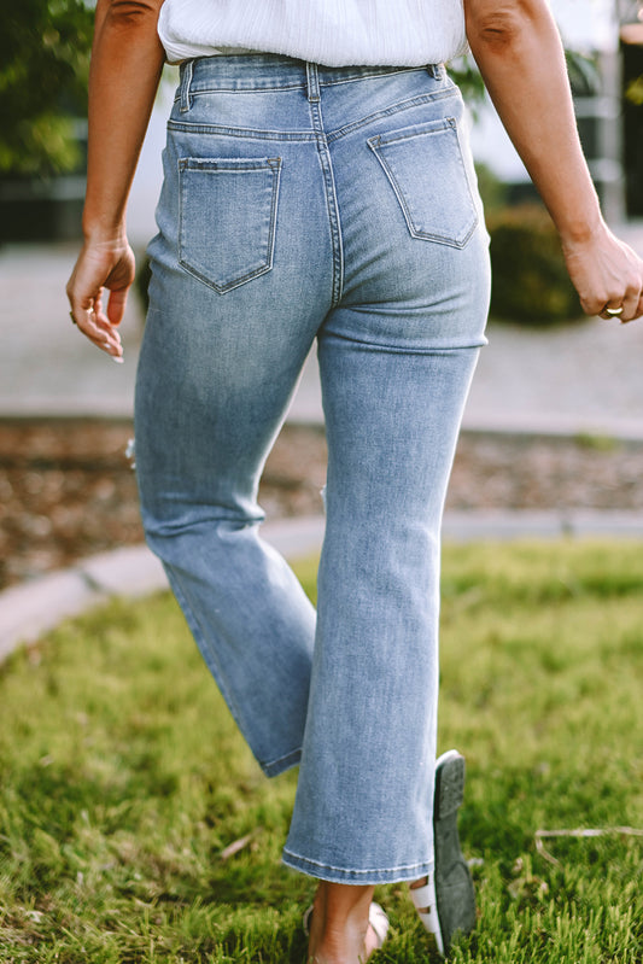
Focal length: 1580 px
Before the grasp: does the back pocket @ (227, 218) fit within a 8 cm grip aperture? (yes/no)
No.

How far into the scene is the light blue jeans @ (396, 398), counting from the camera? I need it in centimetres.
Approx. 180.0 cm.

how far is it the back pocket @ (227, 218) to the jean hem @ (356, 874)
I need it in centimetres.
Approx. 76.9 cm.

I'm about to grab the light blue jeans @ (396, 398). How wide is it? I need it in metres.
Approx. 0.370 m.

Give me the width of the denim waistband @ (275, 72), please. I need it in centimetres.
Approx. 3.7 cm.

